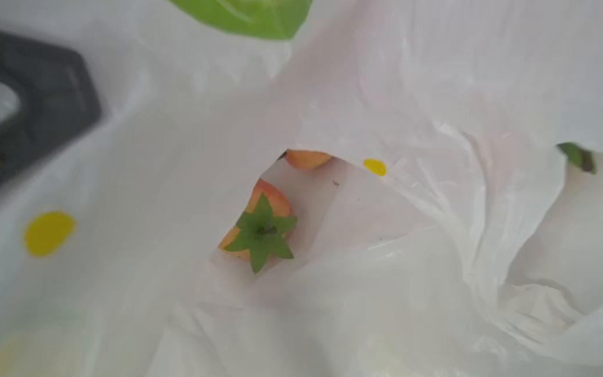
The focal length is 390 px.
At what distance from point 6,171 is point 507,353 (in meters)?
0.189

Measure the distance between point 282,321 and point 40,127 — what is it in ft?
0.591

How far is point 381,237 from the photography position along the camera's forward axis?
223 mm

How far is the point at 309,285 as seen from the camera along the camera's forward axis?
0.243m

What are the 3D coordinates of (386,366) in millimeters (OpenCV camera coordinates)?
(45, 88, 193)

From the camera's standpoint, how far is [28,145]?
9.8 cm

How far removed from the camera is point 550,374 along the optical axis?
0.150m

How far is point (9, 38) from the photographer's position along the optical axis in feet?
0.308

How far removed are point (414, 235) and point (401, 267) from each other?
0.058 ft

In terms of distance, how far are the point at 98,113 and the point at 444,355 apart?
0.170m

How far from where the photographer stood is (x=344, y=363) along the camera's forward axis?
0.682 feet

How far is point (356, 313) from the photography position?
8.49 inches

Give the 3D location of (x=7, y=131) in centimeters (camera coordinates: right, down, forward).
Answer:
(-6.7, -1.1, 9.6)

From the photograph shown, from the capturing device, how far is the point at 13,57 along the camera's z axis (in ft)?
0.310

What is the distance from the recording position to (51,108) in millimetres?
99

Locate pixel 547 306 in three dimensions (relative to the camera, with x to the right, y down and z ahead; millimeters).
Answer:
(105, 47, 156)
